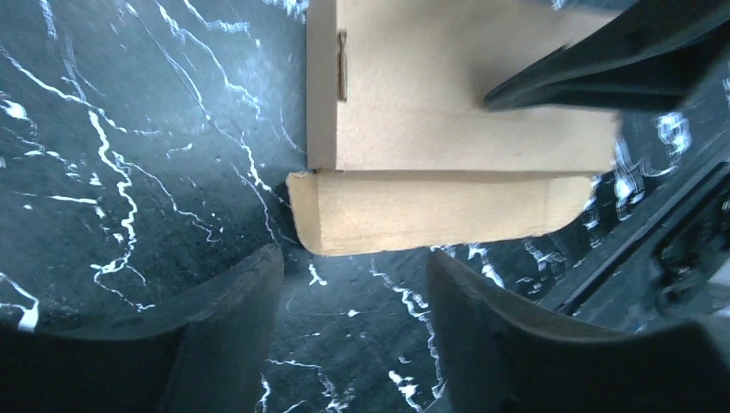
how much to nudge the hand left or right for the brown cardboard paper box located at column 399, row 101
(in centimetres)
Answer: 2.1 cm to the right
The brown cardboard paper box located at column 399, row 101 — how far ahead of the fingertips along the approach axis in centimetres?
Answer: About 6.9 cm
